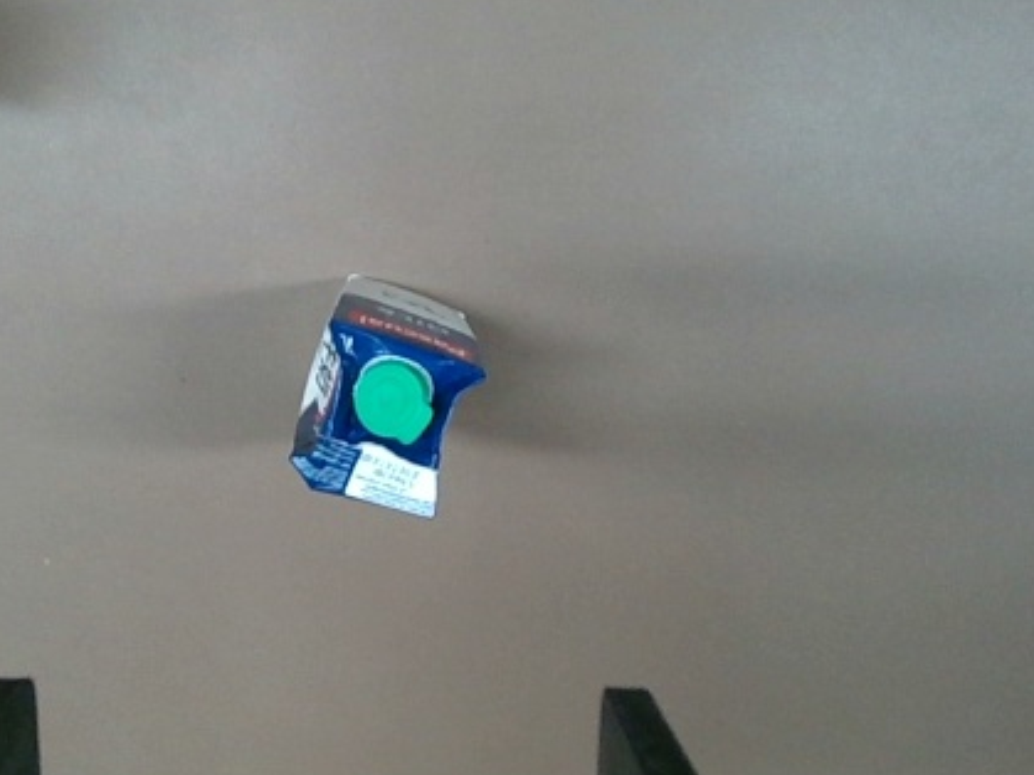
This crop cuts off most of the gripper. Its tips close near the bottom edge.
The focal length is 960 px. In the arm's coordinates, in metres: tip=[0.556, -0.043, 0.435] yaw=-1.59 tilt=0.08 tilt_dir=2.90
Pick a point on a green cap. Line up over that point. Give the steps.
Green cap: at (391, 398)
Where the gripper would land: (366, 429)
Gap right in the image ≈ 0.011 m
Gap up in the image ≈ 0.013 m
Image right, in the arm's axes = (cos(yaw), sin(yaw)) = (cos(-1.59), sin(-1.59)) = (-0.019, -1.000)
Image up, in the arm's axes = (-sin(yaw), cos(yaw)) = (1.000, -0.019)
Move = gap right · image right + gap up · image up = 0.011 · (-0.019, -1.000) + 0.013 · (1.000, -0.019) = (0.013, -0.011) m
New position = tip + move = (0.556, -0.043) + (0.013, -0.011) = (0.569, -0.054) m
Distance to move = √(0.013² + (-0.011)²) = 0.017 m
Lined up to begin with (within 0.02 m)? 0.017 < 0.02, so yes
